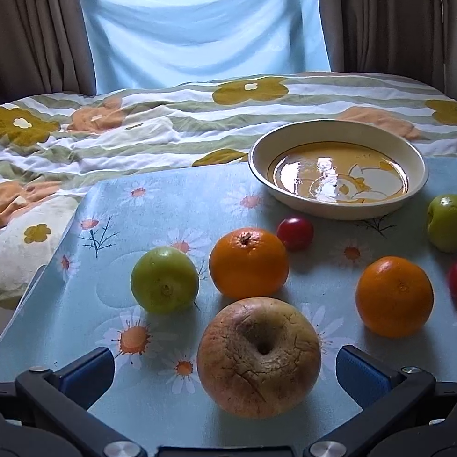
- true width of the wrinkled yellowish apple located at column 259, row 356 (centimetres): 7
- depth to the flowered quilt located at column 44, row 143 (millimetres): 1039
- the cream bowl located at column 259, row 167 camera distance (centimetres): 37
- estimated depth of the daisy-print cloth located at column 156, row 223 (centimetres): 37
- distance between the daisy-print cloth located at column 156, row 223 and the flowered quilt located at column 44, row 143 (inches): 38
